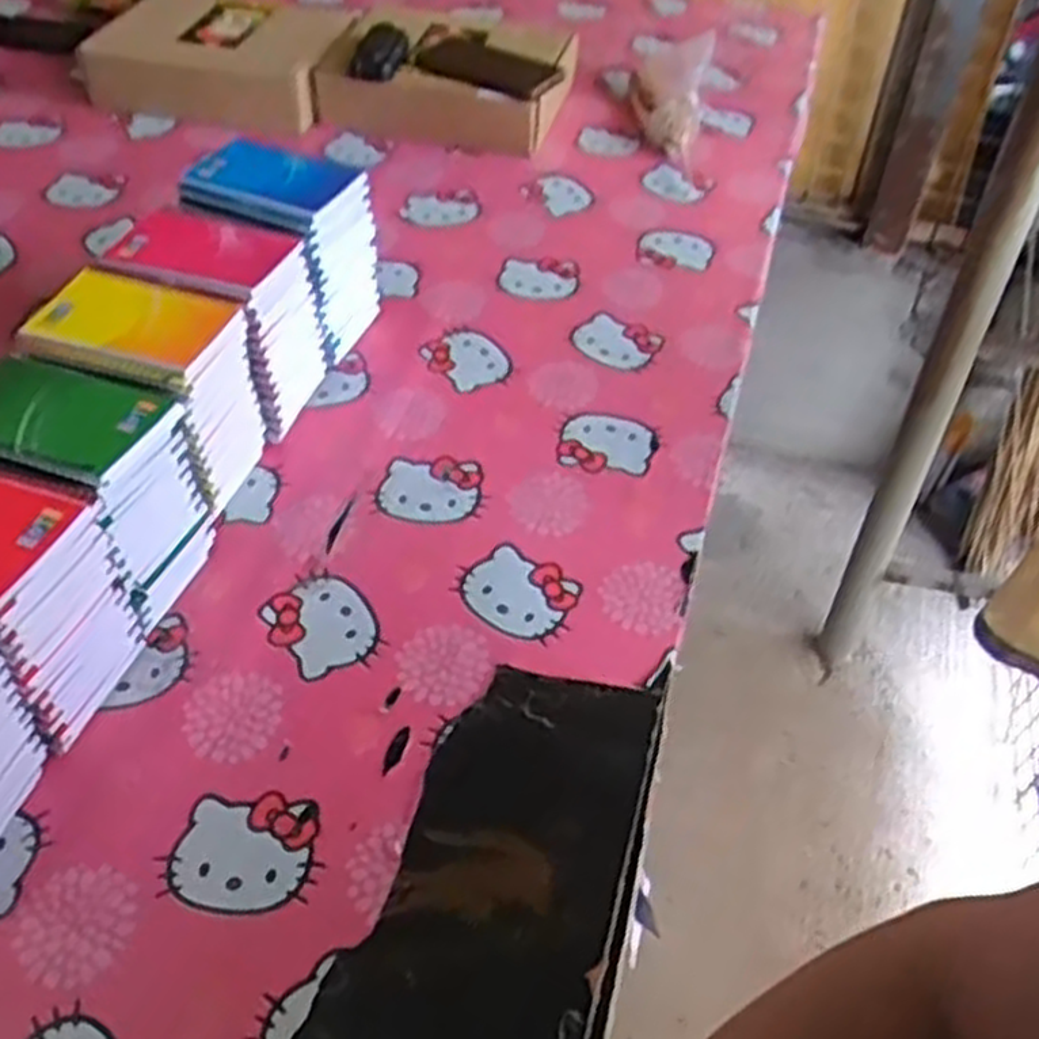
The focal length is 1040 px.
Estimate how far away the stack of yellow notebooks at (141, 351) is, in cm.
76.8
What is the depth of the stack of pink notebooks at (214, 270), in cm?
84.0
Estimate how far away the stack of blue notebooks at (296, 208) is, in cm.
90.9
